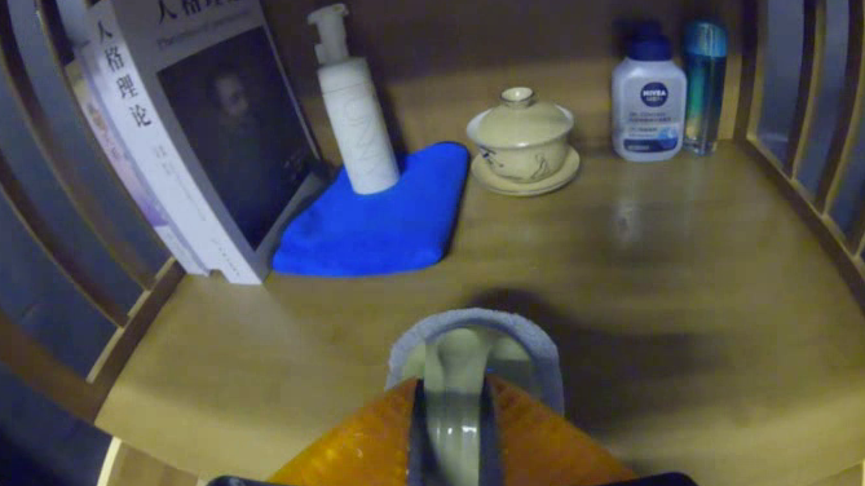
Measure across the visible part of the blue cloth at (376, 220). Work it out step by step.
Real size ≈ 14.9 cm
Endpoints: (277, 248), (460, 197)
Size in pixels = √((460 − 277)² + (248 − 197)²) = 190 px
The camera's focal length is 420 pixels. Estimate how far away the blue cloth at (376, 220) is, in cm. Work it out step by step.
Distance = focal length × real size / size in pixels = 420 × 14.9 / 190 = 32.9 cm
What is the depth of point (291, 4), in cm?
29.7
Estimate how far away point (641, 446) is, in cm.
16.0
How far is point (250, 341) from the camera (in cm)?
25.9
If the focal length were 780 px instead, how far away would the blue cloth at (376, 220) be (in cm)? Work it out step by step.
Distance = focal length × real size / size in pixels = 780 × 14.9 / 190 = 61.2 cm
